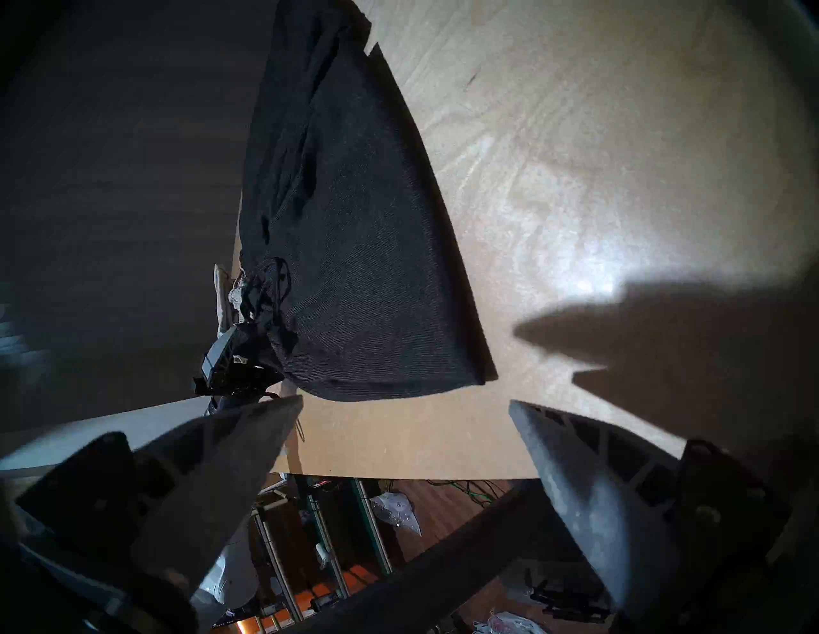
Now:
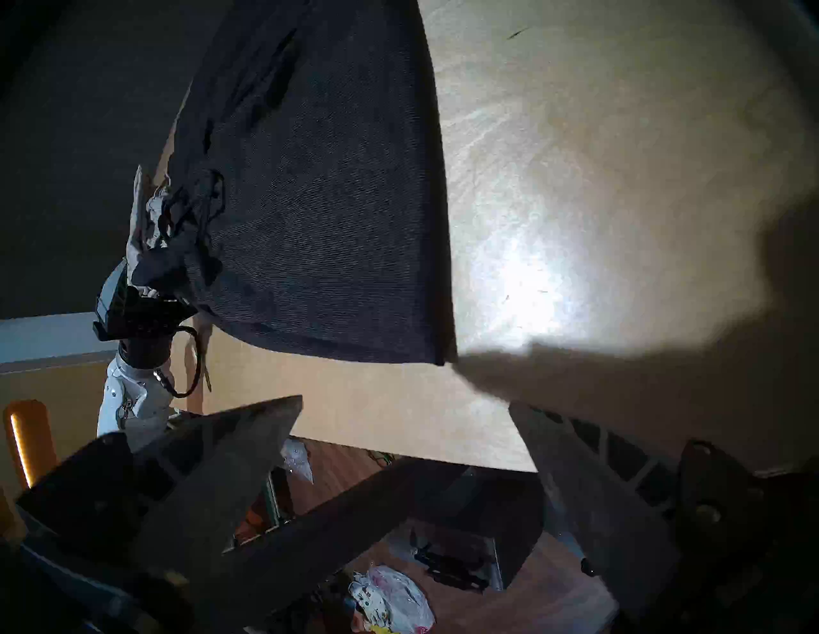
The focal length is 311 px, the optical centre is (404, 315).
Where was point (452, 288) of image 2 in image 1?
[477, 312]
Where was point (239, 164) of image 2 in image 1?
[295, 248]
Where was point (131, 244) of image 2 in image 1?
[221, 332]
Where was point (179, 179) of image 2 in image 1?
[251, 270]
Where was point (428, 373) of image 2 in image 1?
[476, 395]
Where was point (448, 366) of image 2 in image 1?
[490, 384]
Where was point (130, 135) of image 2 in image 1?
[202, 239]
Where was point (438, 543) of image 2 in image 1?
[556, 579]
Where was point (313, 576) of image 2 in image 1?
[424, 622]
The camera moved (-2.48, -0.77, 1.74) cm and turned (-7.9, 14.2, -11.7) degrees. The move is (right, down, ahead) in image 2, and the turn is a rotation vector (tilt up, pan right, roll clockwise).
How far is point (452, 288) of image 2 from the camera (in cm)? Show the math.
Match in image 1: (477, 312)
Lens distortion: small
Without the rotation = (477, 312) rotated by (7.9, -14.2, 11.7) degrees = (403, 276)
Shift in x = 403 − 452 = -49 px
Pixels from centre = 403 − 404 = -1 px
Depth = (focal length × move right − pixels from centre × move ahead) / shift = (311 × (-2.48) − (-1) × 1.74) / (-49) = (-771.28 − (-1.74)) / (-49) = -769.54 / (-49) = 15.7 cm
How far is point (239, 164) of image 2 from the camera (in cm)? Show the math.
Match in image 1: (295, 248)
Lens distortion: too large to triangulate
Estimated depth ≈ 28.9 cm
